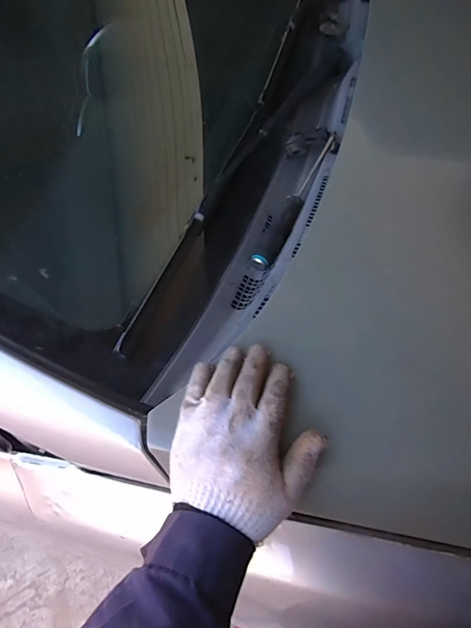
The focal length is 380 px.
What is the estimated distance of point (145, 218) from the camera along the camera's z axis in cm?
140.7

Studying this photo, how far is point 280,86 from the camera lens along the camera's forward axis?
655mm

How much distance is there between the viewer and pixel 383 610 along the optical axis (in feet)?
1.240

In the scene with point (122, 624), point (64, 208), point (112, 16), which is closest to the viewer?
point (122, 624)

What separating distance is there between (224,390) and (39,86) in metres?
1.717

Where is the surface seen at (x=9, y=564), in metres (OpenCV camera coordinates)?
(-0.893, 0.992, 1.462)

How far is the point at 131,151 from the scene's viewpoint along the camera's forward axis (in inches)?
61.06

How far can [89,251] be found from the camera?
1.416m

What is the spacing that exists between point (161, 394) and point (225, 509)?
0.140 meters

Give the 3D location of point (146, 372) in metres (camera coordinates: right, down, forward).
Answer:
(-0.098, 0.065, 0.415)

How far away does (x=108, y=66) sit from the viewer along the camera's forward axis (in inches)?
61.65

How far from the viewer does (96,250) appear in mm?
1428

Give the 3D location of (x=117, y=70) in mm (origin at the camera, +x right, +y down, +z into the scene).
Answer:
(-487, -999, 1569)

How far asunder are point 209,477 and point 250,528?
0.055 m

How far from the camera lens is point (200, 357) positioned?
17.46 inches

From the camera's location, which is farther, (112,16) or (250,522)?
(112,16)

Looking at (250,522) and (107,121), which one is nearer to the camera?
(250,522)

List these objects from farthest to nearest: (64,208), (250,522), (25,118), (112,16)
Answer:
(112,16), (64,208), (25,118), (250,522)

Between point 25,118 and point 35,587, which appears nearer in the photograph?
point 25,118

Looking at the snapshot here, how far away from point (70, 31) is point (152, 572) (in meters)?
1.935

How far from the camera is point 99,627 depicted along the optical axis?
0.894 feet

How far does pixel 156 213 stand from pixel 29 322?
3.529ft

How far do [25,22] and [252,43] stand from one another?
3.910ft
